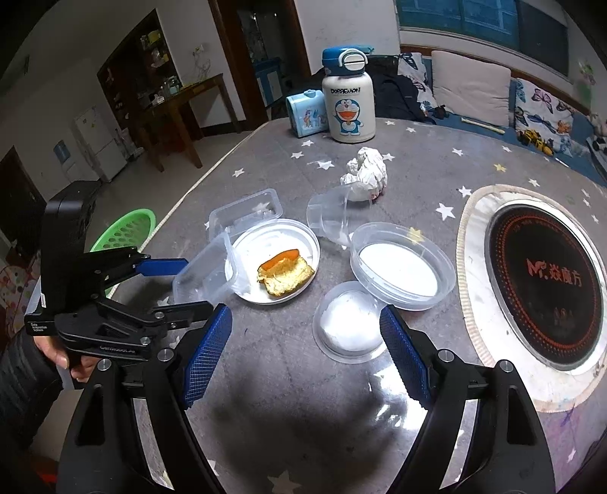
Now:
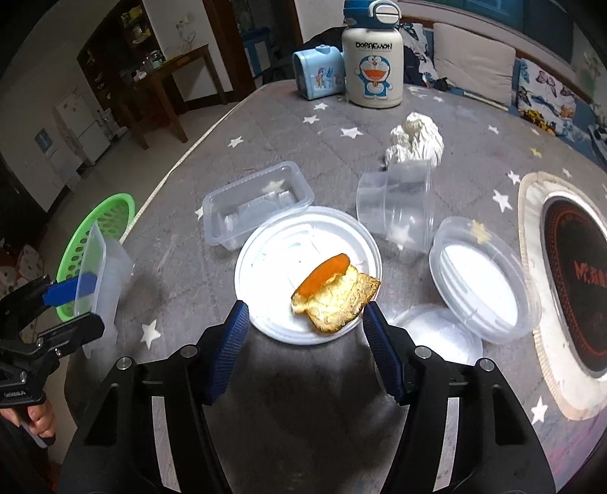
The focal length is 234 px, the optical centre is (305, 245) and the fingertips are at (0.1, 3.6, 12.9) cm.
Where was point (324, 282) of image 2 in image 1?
[277, 263]
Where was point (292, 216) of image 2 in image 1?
[268, 226]
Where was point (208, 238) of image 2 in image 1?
[211, 239]
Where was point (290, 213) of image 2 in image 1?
[266, 223]
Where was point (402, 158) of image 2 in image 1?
[348, 183]
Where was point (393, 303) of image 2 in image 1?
[331, 284]
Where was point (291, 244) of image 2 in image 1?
[266, 244]
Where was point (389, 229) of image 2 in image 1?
[337, 235]
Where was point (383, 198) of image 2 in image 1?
[321, 211]
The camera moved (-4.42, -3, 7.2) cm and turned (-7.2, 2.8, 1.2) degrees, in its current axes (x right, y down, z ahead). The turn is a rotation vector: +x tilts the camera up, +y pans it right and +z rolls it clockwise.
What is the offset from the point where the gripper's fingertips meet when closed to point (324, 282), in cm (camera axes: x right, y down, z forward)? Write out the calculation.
Same point in image 1: (277, 263)
Lens distortion: small
With the camera's turn undone = (277, 263) rotated by (7.2, -2.8, -1.2) degrees = (265, 234)
Disparity in x = 265 - 324 = -59 px
Pixels from centre = 265 - 305 = -40 px
Depth = (focal length · move right - pixels from centre · move ahead) / disparity = (234 · (-4.42) - (-40) · 7.2) / (-59) = (-1034.28 - (-288)) / (-59) = -746.28 / (-59) = 12.6 cm
Right of the camera = (x - centre x) · depth / focal length = (324 - 305) · 12.6 / 234 = 1.0 cm
Down from the camera = (y - centre y) · depth / focal length = (282 - 245) · 12.6 / 234 = 2.0 cm
From the fingertips = (right, down, depth) - fingertips = (1.0, 2.0, 12.6) - (0.1, 3.6, 12.9) = (0.9, -1.6, -0.3) cm
Between the fingers? maybe
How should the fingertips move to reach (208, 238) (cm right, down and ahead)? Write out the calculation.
Same point in image 1: (211, 239)
Lens distortion: small
With the camera's turn undone = (211, 239) rotated by (7.2, -2.8, -1.2) degrees = (196, 211)
Disparity in y = 211 - 238 = -27 px
Pixels from centre = 211 - 245 = -34 px
Depth = (focal length · move down - pixels from centre · move ahead) / disparity = (234 · (-3) - (-34) · 7.2) / (-27) = (-702 - (-244.8)) / (-27) = -457.2 / (-27) = 16.9 cm
Right of the camera ≈ -7.5 cm
Down from the camera ≈ -0.5 cm
From the fingertips = (right, down, depth) - fingertips = (-7.5, -0.5, 16.9) - (0.1, 3.6, 12.9) = (-7.6, -4.1, 4.0) cm
Between the fingers? no
